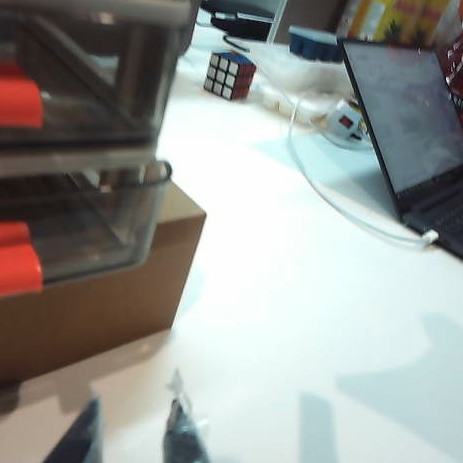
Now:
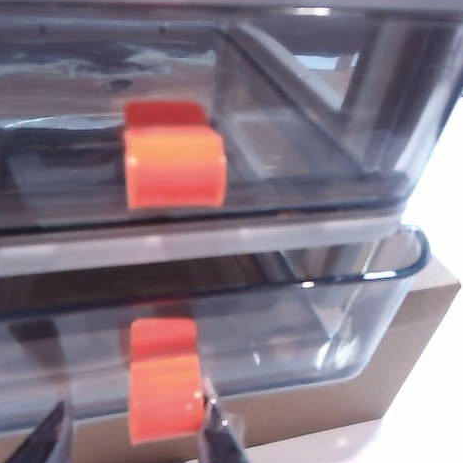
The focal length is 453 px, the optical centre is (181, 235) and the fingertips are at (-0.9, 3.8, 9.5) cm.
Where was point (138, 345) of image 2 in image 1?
out of view
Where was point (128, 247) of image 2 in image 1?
out of view
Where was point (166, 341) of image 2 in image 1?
[7, 237]
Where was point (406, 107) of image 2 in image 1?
[149, 86]
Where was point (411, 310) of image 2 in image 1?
[176, 234]
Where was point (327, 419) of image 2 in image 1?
[130, 330]
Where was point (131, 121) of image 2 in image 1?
out of view
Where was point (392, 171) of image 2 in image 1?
[146, 124]
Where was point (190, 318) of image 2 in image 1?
[22, 223]
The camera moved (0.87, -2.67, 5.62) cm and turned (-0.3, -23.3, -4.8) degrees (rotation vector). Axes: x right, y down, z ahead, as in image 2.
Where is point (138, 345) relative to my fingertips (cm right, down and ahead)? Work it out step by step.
Match in image 1: out of view, so can't triangulate
Depth by eye ~ 10.9 cm
Right of the camera = (x - centre x) * depth / focal length = (138 - 181) * 10.9 / 453 = -1.0 cm
Down from the camera = (y - centre y) * depth / focal length = (345 - 235) * 10.9 / 453 = 2.6 cm
From the fingertips = (right, down, depth) - fingertips = (-1.0, 2.6, 10.9) - (-0.9, 3.8, 9.5) = (-0.1, -1.2, 1.4) cm
Between the fingers? no
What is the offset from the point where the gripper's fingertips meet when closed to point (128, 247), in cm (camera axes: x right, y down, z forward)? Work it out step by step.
Match in image 1: out of view, so can't triangulate
Depth by eye ~ 9.8 cm
Right of the camera = (x - centre x) * depth / focal length = (128 - 181) * 9.8 / 453 = -1.1 cm
Down from the camera = (y - centre y) * depth / focal length = (247 - 235) * 9.8 / 453 = 0.3 cm
From the fingertips = (right, down, depth) - fingertips = (-1.1, 0.3, 9.8) - (-0.9, 3.8, 9.5) = (-0.2, -3.5, 0.3) cm
Between the fingers? no
